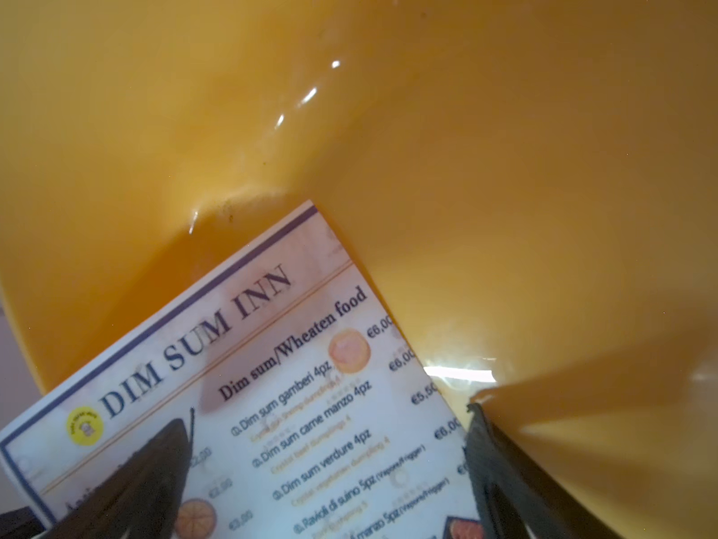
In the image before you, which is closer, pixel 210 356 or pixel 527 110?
pixel 527 110

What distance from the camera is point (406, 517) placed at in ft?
0.331

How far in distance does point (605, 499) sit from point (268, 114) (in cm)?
14.2

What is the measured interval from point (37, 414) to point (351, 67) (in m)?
0.148

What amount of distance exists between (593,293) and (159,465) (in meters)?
0.116

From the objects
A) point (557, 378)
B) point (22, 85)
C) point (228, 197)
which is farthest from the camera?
point (228, 197)

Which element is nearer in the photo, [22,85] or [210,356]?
[22,85]

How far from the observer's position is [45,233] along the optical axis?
0.286ft

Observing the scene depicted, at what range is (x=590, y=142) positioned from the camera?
0.223ft

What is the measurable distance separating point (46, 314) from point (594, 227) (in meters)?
0.166

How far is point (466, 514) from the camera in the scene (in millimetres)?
100

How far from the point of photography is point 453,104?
0.252 ft

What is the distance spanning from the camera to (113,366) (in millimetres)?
94

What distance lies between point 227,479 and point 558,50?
5.46 inches

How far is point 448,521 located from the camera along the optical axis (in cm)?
10.1

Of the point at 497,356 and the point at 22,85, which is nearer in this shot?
the point at 22,85

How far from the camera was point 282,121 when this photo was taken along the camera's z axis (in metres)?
0.095

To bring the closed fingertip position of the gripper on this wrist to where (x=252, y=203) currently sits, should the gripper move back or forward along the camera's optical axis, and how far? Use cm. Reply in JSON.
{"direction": "forward", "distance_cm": 1.8}

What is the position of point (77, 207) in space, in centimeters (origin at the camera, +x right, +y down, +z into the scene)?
(-9.1, -1.9, 8.8)

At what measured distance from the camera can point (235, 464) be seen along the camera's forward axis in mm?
97

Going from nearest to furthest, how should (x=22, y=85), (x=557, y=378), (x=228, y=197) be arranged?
(x=22, y=85)
(x=557, y=378)
(x=228, y=197)

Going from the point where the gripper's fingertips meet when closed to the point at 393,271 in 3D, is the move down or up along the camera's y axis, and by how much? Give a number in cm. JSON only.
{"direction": "up", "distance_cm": 4.9}

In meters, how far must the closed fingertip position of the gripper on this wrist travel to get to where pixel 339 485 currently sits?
0.017

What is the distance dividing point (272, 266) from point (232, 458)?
61mm

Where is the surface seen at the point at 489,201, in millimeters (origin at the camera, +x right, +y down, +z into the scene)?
(33, -16, 81)

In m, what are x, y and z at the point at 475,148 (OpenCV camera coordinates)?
(0.028, -0.028, 0.078)

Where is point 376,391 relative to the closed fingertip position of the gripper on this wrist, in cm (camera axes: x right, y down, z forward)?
(1.5, -1.2, 0.5)
